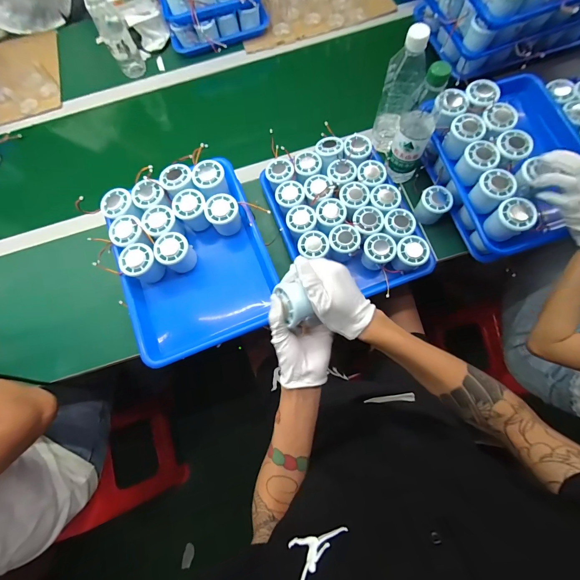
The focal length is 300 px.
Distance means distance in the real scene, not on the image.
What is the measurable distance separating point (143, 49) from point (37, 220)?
794 mm

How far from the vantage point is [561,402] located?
663mm

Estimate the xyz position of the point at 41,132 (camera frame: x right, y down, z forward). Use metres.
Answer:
(-0.842, -0.531, 1.002)

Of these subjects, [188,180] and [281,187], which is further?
[281,187]

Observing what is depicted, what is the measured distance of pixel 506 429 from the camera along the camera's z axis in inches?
13.86

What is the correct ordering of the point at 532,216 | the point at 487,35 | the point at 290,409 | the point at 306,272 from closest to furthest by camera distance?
the point at 306,272 → the point at 290,409 → the point at 532,216 → the point at 487,35

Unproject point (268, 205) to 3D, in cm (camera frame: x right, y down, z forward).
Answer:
(-4.5, -17.7, 61.7)

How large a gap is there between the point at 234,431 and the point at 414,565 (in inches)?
31.86

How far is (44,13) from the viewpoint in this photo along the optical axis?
0.870m

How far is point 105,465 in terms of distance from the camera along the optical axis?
78.2 cm

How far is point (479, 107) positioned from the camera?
0.537 metres

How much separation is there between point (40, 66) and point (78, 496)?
104.1cm

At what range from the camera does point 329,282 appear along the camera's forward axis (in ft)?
1.136

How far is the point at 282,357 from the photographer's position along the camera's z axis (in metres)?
0.382

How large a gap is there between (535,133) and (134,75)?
94.2 centimetres

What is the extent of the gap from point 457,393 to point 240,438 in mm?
751

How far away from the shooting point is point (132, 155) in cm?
121.5

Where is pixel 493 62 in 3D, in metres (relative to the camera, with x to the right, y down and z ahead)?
(0.448, -0.502, 0.654)

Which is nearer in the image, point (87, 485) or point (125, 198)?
point (125, 198)

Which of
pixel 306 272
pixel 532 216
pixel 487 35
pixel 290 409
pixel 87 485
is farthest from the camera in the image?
pixel 87 485

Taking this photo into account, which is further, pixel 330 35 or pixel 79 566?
pixel 79 566

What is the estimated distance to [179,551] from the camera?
1196 mm

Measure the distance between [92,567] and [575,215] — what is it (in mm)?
1701
